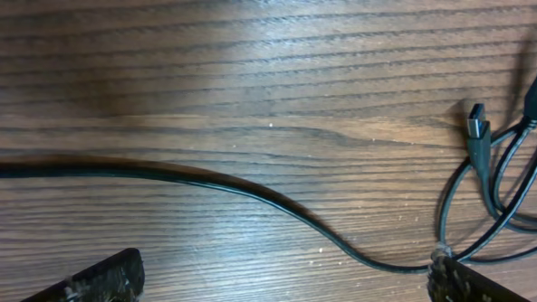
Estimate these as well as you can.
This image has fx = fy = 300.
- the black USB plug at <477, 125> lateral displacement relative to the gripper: Right 99 millimeters
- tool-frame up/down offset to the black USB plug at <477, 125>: Up 22 millimeters
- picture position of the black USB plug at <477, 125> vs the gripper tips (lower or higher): Higher
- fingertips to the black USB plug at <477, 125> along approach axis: 77 millimeters
